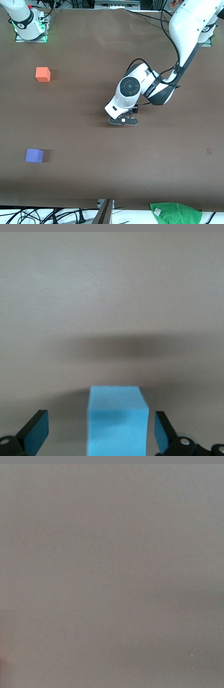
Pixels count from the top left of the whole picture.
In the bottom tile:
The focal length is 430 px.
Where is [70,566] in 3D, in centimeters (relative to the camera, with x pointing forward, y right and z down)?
(58.8, -5.9, -1.4)

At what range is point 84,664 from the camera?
62.6cm

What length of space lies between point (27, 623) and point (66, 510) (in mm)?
169

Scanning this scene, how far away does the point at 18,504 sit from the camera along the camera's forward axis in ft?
1.839

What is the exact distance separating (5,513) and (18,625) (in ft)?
0.526

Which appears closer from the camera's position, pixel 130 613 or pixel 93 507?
pixel 93 507

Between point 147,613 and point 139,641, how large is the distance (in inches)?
1.70

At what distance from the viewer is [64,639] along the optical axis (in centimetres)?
61.3

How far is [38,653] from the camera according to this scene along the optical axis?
2.017ft

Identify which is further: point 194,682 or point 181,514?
point 194,682

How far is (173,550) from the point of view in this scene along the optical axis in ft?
1.962

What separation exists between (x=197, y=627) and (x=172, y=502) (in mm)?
185

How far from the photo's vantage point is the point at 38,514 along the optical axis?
0.566 meters

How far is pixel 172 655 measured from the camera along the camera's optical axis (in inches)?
25.06

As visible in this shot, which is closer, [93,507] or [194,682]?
[93,507]

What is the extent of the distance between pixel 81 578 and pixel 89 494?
115 millimetres

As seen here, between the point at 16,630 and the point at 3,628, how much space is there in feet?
0.063

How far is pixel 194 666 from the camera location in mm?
644

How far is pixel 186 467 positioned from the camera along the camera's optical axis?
573 mm

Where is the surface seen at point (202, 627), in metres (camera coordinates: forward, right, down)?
(0.630, 0.128, 0.075)

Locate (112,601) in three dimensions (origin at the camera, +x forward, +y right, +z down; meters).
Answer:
(0.606, -0.001, 0.036)
